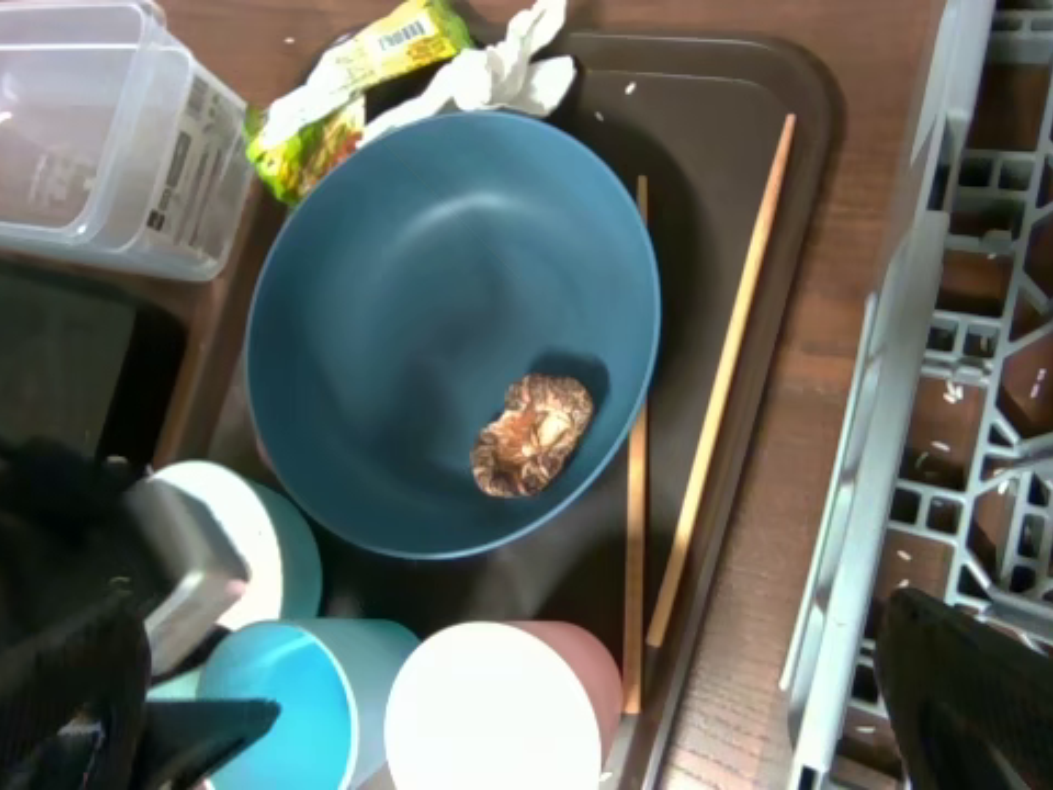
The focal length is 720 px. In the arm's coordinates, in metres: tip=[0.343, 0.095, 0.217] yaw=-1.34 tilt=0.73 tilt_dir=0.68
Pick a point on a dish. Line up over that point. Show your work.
Dish: at (415, 310)
Spot straight below the gripper: (712, 583)
Offset right in the picture ~ -0.143 m
Offset up in the picture ~ 0.135 m
Picture right, in the arm's axes = (cos(yaw), sin(yaw)) = (cos(-1.34), sin(-1.34)) = (0.229, -0.973)
Picture up, in the arm's axes = (-sin(yaw), cos(yaw)) = (0.973, 0.229)
Move = offset right * picture right + offset up * picture up = -0.143 * (0.229, -0.973) + 0.135 * (0.973, 0.229) = (0.099, 0.170) m
New position = tip + move = (0.343, 0.095) + (0.099, 0.170) = (0.442, 0.265) m
Length of the move = sqrt(0.099**2 + 0.170**2) = 0.197 m
Already lined up (within 0.02 m)? 0.197 >= 0.02, so no
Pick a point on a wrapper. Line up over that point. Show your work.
Wrapper: at (336, 91)
Spot straight below the gripper: (712, 583)
Offset right in the picture ~ -0.170 m
Offset up in the picture ~ 0.244 m
Picture right, in the arm's axes = (cos(yaw), sin(yaw)) = (cos(-1.34), sin(-1.34)) = (0.229, -0.973)
Picture up, in the arm's axes = (-sin(yaw), cos(yaw)) = (0.973, 0.229)
Move = offset right * picture right + offset up * picture up = -0.170 * (0.229, -0.973) + 0.244 * (0.973, 0.229) = (0.198, 0.221) m
New position = tip + move = (0.343, 0.095) + (0.198, 0.221) = (0.541, 0.316) m
Length of the move = sqrt(0.198**2 + 0.221**2) = 0.297 m
Already lined up (within 0.02 m)? 0.297 >= 0.02, so no
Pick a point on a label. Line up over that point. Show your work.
Label: at (174, 185)
Spot straight below the gripper: (712, 583)
Offset right in the picture ~ -0.263 m
Offset up in the picture ~ 0.205 m
Picture right, in the arm's axes = (cos(yaw), sin(yaw)) = (cos(-1.34), sin(-1.34)) = (0.229, -0.973)
Picture up, in the arm's axes = (-sin(yaw), cos(yaw)) = (0.973, 0.229)
Move = offset right * picture right + offset up * picture up = -0.263 * (0.229, -0.973) + 0.205 * (0.973, 0.229) = (0.139, 0.303) m
New position = tip + move = (0.343, 0.095) + (0.139, 0.303) = (0.482, 0.398) m
Length of the move = sqrt(0.139**2 + 0.303**2) = 0.333 m
Already lined up (within 0.02 m)? 0.333 >= 0.02, so no
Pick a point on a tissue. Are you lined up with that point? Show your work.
Tissue: at (512, 69)
Spot straight below the gripper: (712, 583)
Offset right in the picture ~ -0.073 m
Offset up in the picture ~ 0.234 m
Picture right, in the arm's axes = (cos(yaw), sin(yaw)) = (cos(-1.34), sin(-1.34)) = (0.229, -0.973)
Picture up, in the arm's axes = (-sin(yaw), cos(yaw)) = (0.973, 0.229)
Move = offset right * picture right + offset up * picture up = -0.073 * (0.229, -0.973) + 0.234 * (0.973, 0.229) = (0.211, 0.125) m
New position = tip + move = (0.343, 0.095) + (0.211, 0.125) = (0.554, 0.220) m
Length of the move = sqrt(0.211**2 + 0.125**2) = 0.245 m
Lined up (within 0.02 m)? 0.245 >= 0.02, so no
